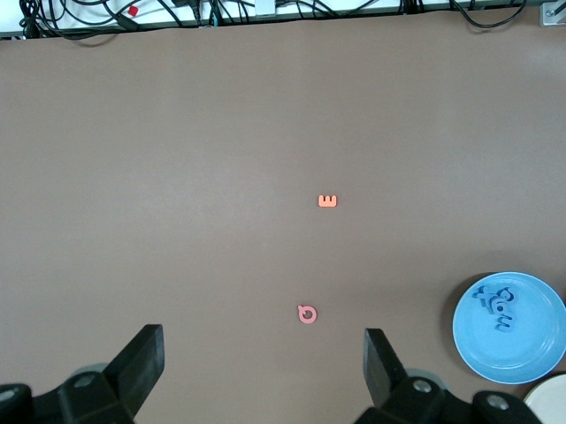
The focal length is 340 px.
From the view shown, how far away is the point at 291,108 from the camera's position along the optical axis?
2.117 feet

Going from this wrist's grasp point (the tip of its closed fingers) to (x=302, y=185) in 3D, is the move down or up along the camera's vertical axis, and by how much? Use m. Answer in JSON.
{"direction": "up", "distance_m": 0.118}

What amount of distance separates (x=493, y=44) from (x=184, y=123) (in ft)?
1.947

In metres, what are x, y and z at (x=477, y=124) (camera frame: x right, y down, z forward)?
(0.351, -0.168, 0.624)

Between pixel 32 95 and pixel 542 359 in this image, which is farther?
pixel 32 95

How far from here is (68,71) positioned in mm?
672

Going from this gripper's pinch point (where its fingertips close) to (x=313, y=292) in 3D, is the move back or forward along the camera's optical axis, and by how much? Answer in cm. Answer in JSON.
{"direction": "forward", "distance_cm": 47.7}

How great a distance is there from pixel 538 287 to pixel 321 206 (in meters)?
0.408

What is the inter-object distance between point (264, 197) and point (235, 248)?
112mm

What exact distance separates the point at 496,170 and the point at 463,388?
1.330 ft

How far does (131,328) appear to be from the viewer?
2.177 feet

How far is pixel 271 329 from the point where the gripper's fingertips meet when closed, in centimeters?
50.6

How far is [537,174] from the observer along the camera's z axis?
61.7 cm

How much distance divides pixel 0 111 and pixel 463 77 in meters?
0.902

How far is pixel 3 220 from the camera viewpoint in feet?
2.230

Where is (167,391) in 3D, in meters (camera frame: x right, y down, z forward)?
(-0.229, 0.342, 0.659)

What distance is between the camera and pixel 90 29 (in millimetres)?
666

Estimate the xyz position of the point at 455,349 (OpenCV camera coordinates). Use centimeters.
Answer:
(31.1, 24.6, 62.5)

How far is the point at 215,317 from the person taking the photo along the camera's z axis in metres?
0.653

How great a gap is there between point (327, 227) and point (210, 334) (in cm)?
30.2

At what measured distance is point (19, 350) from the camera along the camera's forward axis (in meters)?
0.677

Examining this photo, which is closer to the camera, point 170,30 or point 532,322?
point 532,322

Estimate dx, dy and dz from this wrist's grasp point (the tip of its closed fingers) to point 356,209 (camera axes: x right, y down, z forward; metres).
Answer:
(0.142, -0.073, 0.472)

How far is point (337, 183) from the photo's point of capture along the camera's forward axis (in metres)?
0.639
